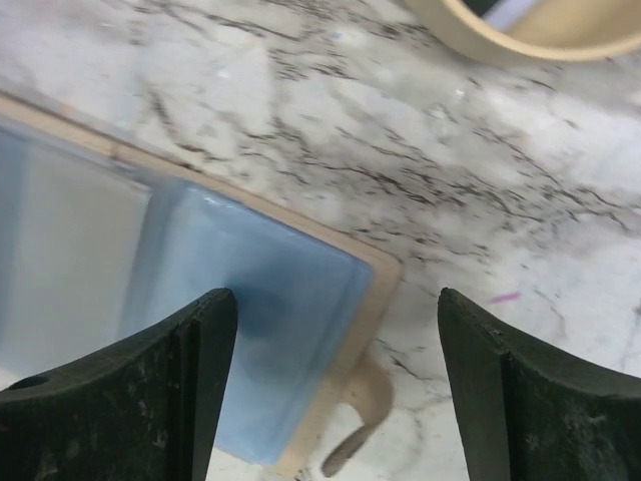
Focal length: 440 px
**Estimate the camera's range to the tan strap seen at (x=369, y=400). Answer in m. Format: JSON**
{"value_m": 0.171}

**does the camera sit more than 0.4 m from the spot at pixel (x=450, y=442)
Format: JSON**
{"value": false}

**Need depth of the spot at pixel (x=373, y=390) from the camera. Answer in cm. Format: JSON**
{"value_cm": 16.9}

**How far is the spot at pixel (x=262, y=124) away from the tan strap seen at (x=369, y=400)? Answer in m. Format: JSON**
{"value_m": 0.111}

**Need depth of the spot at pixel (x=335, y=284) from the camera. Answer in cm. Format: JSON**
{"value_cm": 15.5}

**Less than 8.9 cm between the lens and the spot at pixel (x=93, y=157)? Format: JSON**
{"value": false}

